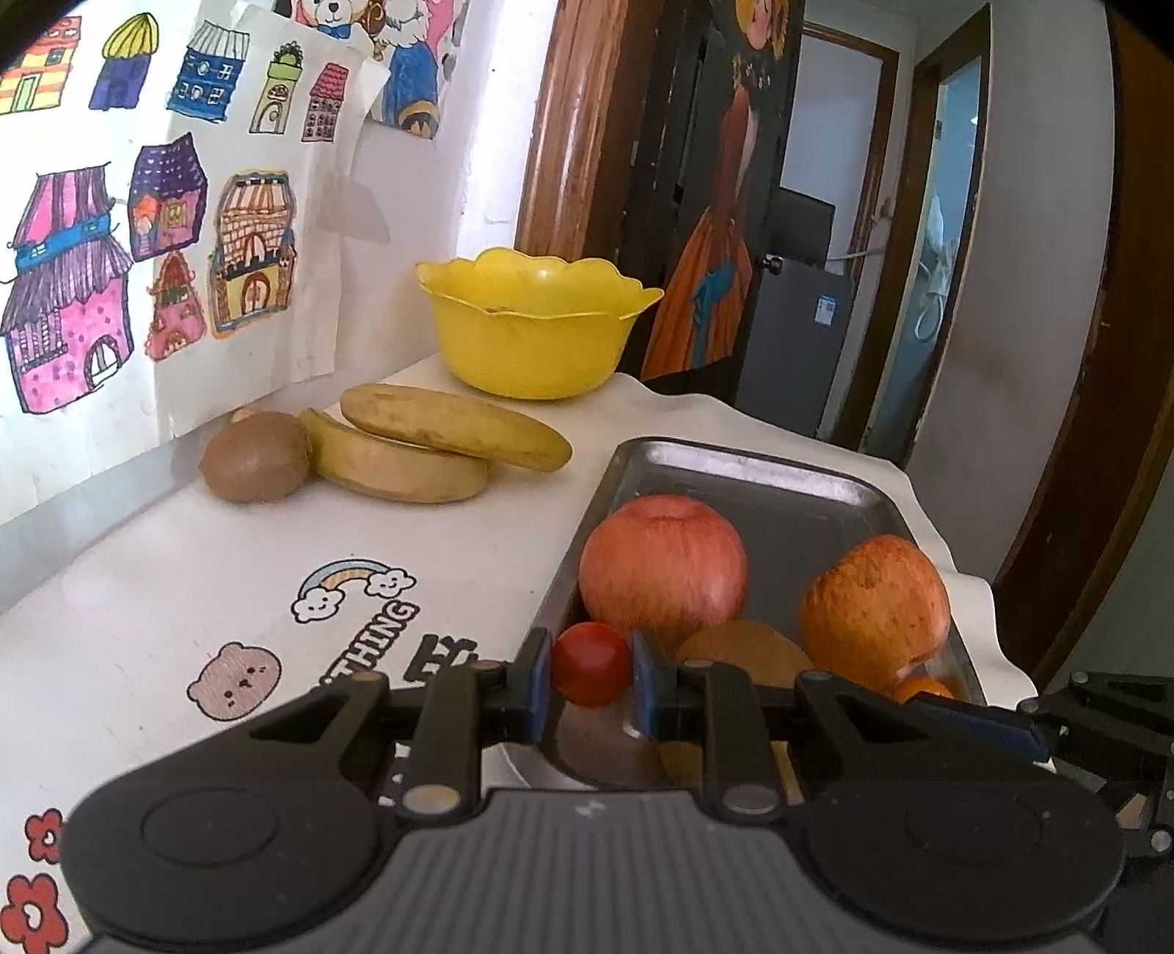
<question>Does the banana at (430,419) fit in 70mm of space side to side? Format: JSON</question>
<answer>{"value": true}</answer>
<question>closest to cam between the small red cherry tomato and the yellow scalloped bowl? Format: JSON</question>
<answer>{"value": "small red cherry tomato"}</answer>
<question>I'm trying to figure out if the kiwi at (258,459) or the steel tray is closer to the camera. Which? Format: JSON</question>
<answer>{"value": "kiwi"}</answer>
